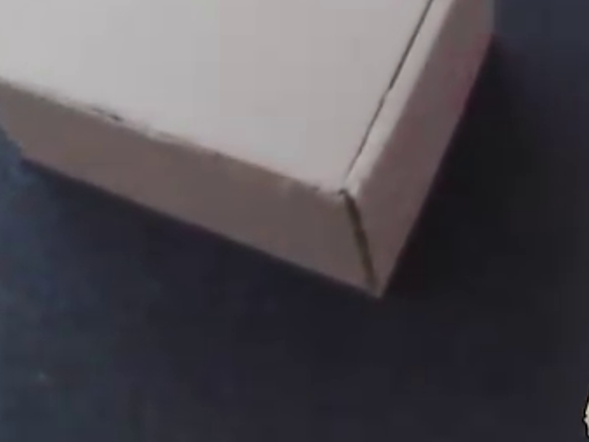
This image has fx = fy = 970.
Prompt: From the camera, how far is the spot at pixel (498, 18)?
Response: 40.5 cm.

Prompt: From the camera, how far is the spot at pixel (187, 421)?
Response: 35.2 cm.

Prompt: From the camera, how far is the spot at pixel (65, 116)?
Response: 32.6 cm.

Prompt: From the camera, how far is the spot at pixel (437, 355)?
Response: 34.8 cm.

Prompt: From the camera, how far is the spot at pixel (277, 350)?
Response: 35.9 cm.

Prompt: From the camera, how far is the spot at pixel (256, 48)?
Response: 30.4 cm.

